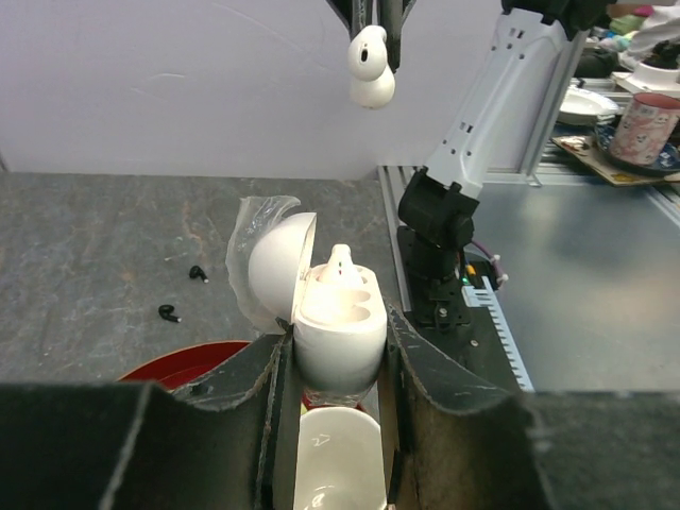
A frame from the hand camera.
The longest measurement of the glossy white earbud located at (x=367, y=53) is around 0.02 metres.
